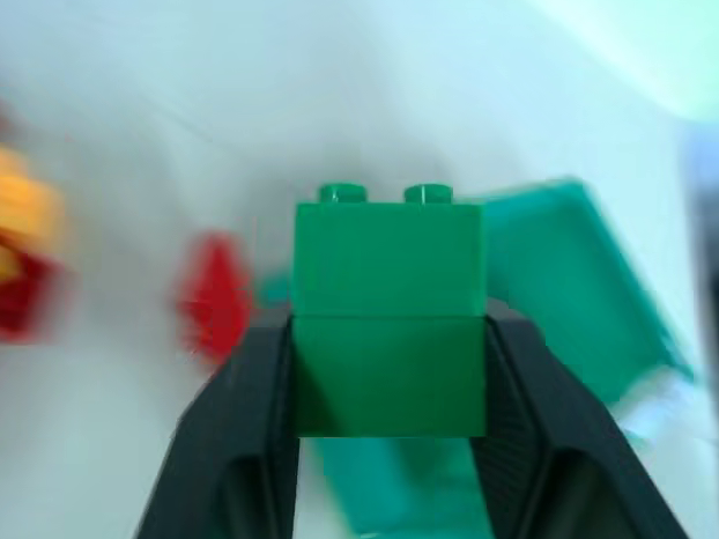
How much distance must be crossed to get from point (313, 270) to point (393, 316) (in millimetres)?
16

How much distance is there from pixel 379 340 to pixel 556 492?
33mm

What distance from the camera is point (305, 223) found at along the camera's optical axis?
0.08m

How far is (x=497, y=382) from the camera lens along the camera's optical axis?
7.2 cm

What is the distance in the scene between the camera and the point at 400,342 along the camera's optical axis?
7.7cm

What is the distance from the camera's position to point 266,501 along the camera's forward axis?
0.06 metres

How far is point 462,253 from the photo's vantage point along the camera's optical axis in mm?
80

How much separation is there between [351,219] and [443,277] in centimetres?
1.9

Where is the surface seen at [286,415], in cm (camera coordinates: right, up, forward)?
(-1.1, -2.1, 6.7)

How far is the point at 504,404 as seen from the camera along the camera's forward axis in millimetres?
69

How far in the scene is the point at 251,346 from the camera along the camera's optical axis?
74 mm

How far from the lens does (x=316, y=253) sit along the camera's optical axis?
8.0 cm

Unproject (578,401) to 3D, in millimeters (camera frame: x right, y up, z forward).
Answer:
(31, -18, 64)

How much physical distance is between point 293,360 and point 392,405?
0.71 inches

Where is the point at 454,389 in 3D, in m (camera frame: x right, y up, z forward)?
(0.016, -0.020, 0.076)

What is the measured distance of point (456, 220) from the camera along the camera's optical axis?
8.1cm
